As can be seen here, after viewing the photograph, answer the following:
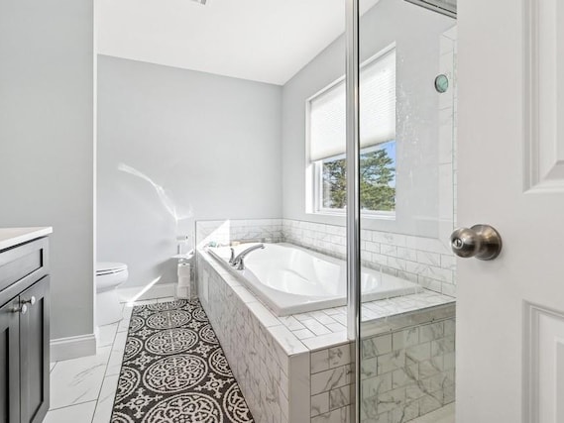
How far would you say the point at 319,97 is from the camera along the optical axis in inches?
120

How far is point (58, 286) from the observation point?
182 centimetres

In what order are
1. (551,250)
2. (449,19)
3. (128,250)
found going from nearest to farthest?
(551,250), (449,19), (128,250)

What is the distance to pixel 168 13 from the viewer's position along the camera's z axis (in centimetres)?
229

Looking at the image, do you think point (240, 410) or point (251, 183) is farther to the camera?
point (251, 183)

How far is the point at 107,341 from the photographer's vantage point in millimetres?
2097

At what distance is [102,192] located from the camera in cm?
286

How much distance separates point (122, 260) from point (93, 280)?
3.62 feet

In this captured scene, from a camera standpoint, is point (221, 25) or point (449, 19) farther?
point (221, 25)

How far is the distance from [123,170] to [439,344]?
9.78 feet

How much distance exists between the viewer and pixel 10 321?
0.95 m

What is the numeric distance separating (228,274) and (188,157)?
1.69 meters

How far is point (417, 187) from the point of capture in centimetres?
141

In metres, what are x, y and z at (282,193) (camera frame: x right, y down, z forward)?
(-0.01, -0.22, 3.69)

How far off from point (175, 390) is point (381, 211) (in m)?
1.41

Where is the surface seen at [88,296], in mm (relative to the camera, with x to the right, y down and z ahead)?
(-1271, 560, 1892)

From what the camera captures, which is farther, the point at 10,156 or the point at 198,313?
the point at 198,313

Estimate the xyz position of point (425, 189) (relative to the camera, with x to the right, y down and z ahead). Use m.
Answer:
(0.65, -0.10, 1.39)

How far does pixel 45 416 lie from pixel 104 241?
5.94 ft

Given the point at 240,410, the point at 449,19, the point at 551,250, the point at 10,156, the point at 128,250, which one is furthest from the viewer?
the point at 128,250

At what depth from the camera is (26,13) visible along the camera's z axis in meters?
1.72

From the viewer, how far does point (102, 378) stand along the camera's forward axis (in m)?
1.66

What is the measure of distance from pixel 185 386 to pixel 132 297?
67.5 inches
